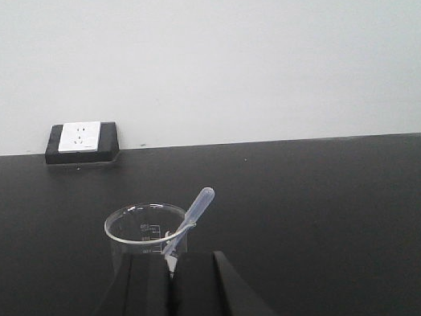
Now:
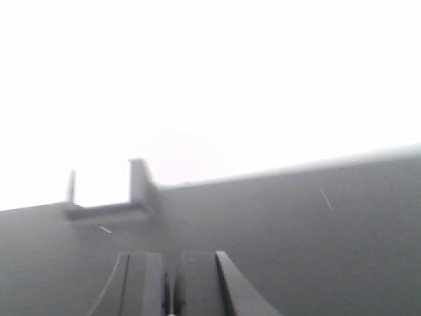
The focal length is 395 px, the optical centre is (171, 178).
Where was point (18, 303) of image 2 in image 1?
[8, 199]
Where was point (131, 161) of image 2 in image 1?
[102, 123]
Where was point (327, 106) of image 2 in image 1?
[254, 94]
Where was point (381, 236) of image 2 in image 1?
[276, 172]
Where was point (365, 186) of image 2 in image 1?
[275, 151]
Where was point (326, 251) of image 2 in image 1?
[238, 178]
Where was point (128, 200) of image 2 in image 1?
[96, 149]
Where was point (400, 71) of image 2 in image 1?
[306, 73]
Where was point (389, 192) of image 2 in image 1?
[290, 154]
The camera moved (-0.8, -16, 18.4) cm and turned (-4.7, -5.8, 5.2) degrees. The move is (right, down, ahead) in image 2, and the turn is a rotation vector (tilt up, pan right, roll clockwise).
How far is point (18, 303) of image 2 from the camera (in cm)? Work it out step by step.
Match in image 1: (8, 199)
Lens distortion: small
Without the rotation = (8, 199) rotated by (4.7, 5.8, -5.2) degrees = (54, 179)
Disparity in y = 179 - 303 = -124 px
Pixels from centre = 179 - 178 = 1 px
Depth = (focal length × move down - pixels from centre × move ahead) / disparity = (395 × (-16) - 1 × 18.4) / (-124) = (-6320 - 18.4) / (-124) = -6338.4 / (-124) = 51.1 cm
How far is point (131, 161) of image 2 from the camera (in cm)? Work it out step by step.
Match in image 1: (102, 123)
Lens distortion: small
Without the rotation = (102, 123) rotated by (4.7, 5.8, -5.2) degrees = (136, 95)
Disparity in y = 95 - 161 = -66 px
Pixels from centre = 95 - 178 = -83 px
Depth = (focal length × move down - pixels from centre × move ahead) / disparity = (395 × (-16) - (-83) × 18.4) / (-66) = (-6320 - (-1527.2)) / (-66) = -4792.8 / (-66) = 72.6 cm
